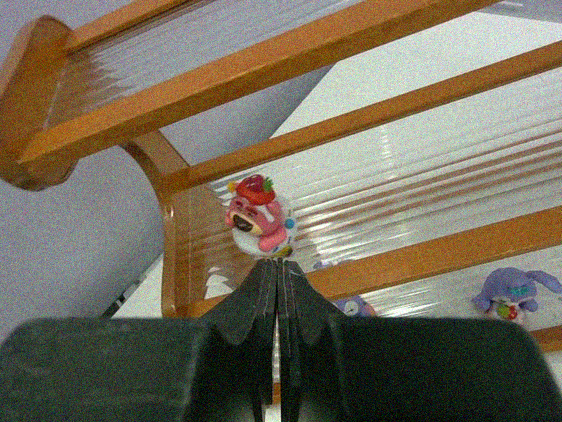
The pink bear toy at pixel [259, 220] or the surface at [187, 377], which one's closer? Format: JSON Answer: {"estimate": "surface at [187, 377]"}
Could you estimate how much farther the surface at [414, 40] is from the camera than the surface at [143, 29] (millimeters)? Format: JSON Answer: {"estimate_mm": 344}
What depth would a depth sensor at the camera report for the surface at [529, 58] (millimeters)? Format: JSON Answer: {"estimate_mm": 249}
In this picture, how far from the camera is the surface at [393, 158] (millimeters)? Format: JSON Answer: {"estimate_mm": 251}
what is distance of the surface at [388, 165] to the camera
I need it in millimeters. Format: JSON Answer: {"estimate_mm": 249}
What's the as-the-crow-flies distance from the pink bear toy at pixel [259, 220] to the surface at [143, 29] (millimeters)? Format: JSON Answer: {"estimate_mm": 117}
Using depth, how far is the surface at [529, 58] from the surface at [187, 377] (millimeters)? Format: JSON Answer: {"estimate_mm": 316}
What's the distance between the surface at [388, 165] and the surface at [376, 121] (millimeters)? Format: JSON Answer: {"estimate_mm": 40}
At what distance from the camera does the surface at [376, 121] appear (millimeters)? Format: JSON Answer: {"estimate_mm": 267}
